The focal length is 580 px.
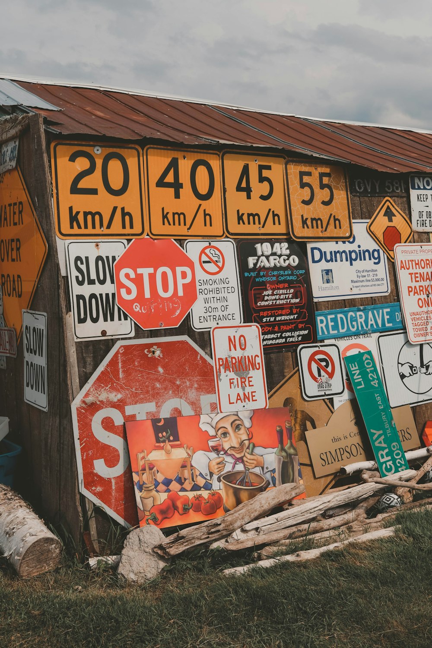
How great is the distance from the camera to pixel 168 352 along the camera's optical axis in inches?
188

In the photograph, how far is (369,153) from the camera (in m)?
6.71

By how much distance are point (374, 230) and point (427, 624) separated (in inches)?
153

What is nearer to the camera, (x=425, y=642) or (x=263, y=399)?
(x=425, y=642)

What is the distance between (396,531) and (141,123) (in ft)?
13.4

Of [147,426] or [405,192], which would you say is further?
[405,192]

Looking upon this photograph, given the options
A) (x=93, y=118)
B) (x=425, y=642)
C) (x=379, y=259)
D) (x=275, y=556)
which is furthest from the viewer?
(x=379, y=259)

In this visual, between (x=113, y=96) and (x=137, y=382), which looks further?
(x=113, y=96)

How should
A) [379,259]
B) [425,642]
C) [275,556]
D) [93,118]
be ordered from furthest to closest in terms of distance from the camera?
[379,259] → [93,118] → [275,556] → [425,642]

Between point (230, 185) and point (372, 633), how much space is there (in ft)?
11.7

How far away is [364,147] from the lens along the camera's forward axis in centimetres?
716

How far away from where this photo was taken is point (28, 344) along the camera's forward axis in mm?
5004

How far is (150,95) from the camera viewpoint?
709 cm

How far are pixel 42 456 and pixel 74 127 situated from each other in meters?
2.66

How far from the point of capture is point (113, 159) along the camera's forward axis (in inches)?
180

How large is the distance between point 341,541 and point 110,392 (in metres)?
2.10

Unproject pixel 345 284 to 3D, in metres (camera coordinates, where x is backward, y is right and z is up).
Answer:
(-5.81, 1.30, 0.40)

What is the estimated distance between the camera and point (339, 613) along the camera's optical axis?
3453 mm

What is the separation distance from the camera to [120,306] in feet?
15.1

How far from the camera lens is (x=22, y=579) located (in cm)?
396

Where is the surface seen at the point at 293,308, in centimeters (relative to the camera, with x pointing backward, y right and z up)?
(-543, 72, 15)

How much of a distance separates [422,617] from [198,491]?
75.0 inches

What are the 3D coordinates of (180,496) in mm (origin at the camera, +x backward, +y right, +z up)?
(-4605, -279, -1364)
